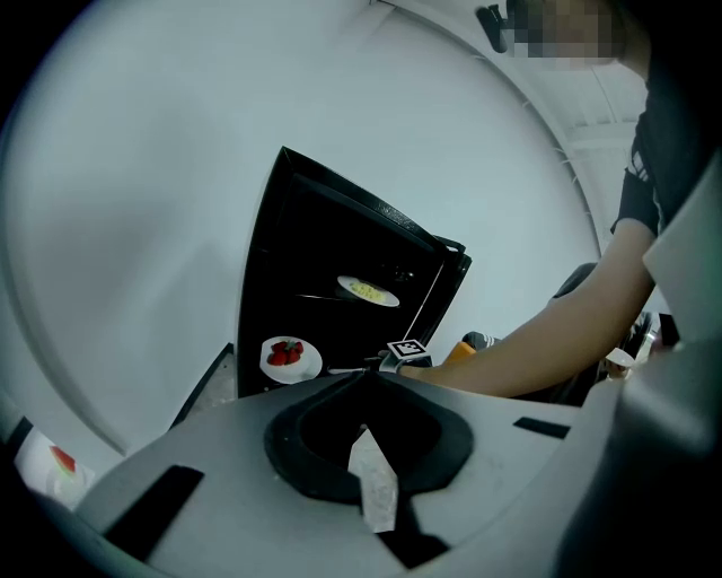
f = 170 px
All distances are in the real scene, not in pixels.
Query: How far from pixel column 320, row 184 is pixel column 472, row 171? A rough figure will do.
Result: Around 121 cm.
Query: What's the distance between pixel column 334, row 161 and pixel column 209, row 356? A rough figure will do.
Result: Around 119 cm.
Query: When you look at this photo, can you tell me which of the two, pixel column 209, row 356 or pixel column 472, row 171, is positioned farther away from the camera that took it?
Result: Pixel column 472, row 171.
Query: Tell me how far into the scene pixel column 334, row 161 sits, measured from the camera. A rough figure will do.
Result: Around 74 cm.
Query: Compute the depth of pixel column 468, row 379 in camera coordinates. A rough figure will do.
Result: Around 21 cm.
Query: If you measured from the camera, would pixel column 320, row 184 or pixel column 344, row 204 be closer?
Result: Pixel column 320, row 184.
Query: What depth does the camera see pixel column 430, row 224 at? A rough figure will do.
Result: Around 95 cm.
